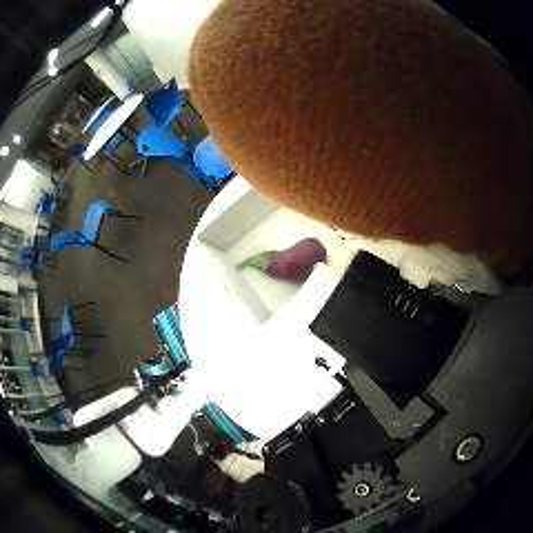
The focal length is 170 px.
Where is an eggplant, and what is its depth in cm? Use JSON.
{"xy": [292, 263], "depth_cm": 37.5}
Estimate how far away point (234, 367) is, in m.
0.425
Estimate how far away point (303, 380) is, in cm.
39.3
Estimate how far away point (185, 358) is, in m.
0.511
